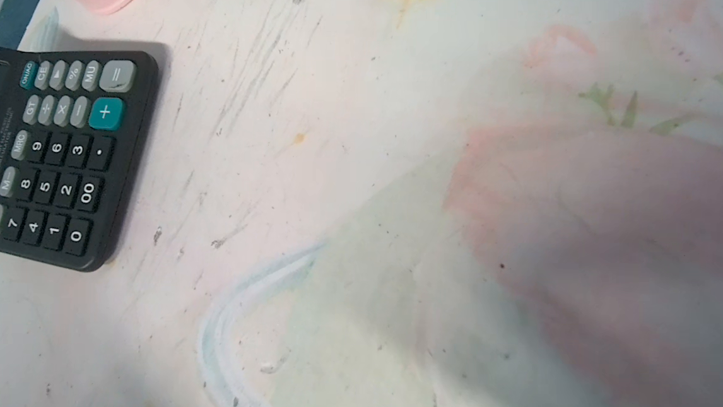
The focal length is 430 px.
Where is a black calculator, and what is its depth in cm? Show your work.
Pixel: (39, 131)
Edge pixels: (8, 252), (57, 52)
Apparent size = sqrt((57 - 8)^2 + (252 - 52)^2) = 206 px
Physical size: about 11.8 cm
Depth = focal length * physical size / apparent size = 430 * 11.8 / 206 = 24.6 cm
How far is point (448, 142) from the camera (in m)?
0.163
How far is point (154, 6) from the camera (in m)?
0.273
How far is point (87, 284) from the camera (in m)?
0.237
